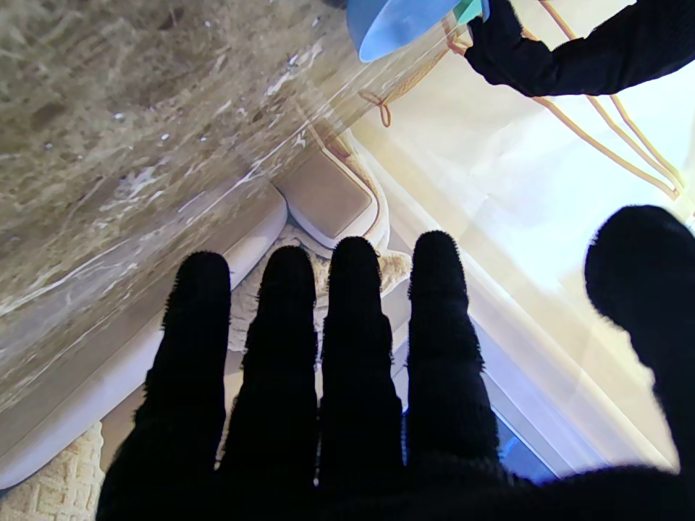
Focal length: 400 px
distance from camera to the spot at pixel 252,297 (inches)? It's roughly 20.6 inches from the lens.
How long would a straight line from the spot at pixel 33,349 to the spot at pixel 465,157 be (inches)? I'd say 20.8 inches.
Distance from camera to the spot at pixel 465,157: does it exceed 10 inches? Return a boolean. true
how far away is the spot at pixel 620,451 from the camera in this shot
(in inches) Its depth is about 19.5 inches.
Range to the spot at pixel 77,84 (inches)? Looks like 4.4 inches.
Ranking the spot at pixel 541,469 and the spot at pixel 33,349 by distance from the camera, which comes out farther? The spot at pixel 541,469 sits farther back.
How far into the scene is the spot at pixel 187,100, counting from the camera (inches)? Looks like 6.5 inches.
